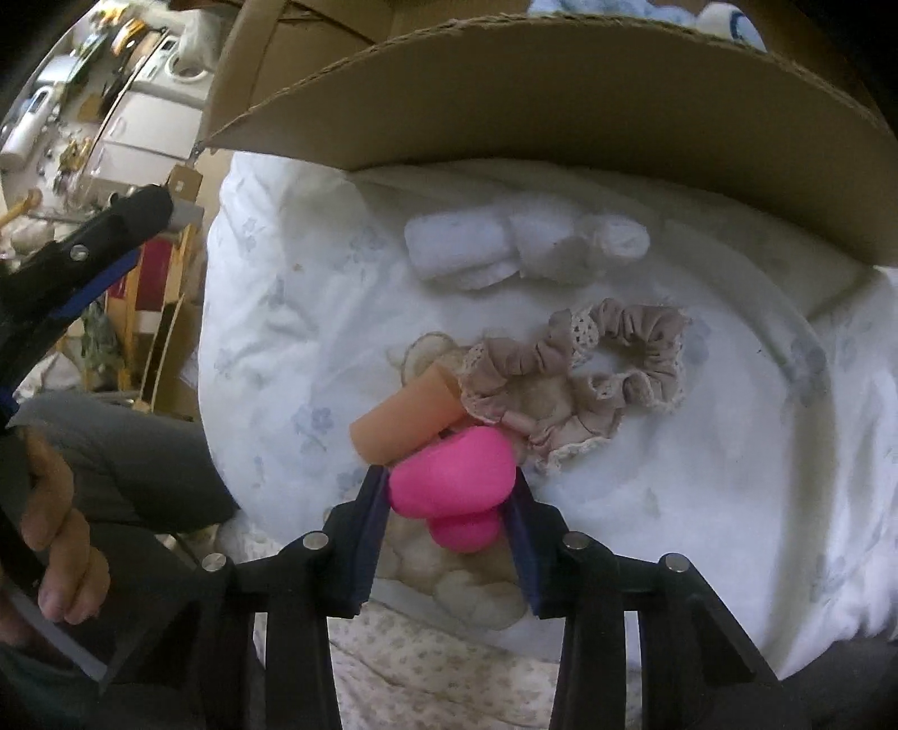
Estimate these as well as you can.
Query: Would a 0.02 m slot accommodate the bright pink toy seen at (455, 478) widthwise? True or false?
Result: false
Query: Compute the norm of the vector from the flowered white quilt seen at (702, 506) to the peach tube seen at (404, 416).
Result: 0.120 m
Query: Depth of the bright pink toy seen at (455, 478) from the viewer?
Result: 0.101 m
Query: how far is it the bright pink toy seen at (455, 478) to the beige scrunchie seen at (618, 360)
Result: 0.063 m
